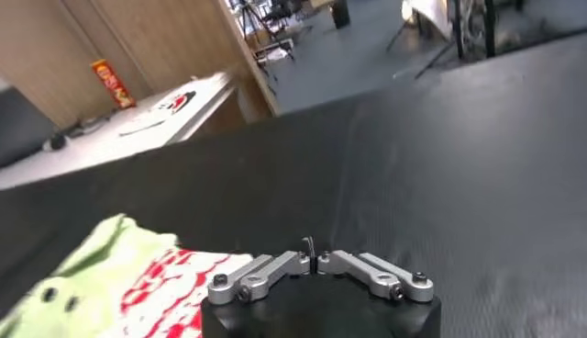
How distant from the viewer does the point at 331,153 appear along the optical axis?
1.194 ft

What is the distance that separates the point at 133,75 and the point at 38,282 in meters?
1.260

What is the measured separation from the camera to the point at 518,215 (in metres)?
0.208

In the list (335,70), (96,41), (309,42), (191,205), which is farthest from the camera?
(309,42)

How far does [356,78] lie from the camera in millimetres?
2699

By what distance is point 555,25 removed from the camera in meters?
2.016

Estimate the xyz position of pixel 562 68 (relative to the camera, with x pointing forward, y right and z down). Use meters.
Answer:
(0.314, 0.281, -0.110)

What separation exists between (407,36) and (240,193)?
325.7 cm

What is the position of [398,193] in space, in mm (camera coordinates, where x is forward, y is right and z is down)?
(270, 92, 18)

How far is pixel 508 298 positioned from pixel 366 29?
4231 mm

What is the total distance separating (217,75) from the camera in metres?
1.017

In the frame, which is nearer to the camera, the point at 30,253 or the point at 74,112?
the point at 30,253

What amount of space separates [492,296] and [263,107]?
1.051 metres

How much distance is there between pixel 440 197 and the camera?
24.7 centimetres

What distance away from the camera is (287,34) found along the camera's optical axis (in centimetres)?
552.2

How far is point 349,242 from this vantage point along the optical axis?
0.249 m

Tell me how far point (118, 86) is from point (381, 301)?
1435 mm

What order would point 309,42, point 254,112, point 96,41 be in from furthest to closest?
point 309,42 > point 96,41 > point 254,112

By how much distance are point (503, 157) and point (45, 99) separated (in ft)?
7.039

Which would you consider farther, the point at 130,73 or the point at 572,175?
the point at 130,73

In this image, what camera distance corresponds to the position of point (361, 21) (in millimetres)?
4326

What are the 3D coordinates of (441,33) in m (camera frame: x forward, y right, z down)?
(2.653, 1.298, -1.240)

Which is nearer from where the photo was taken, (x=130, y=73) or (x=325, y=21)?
(x=130, y=73)
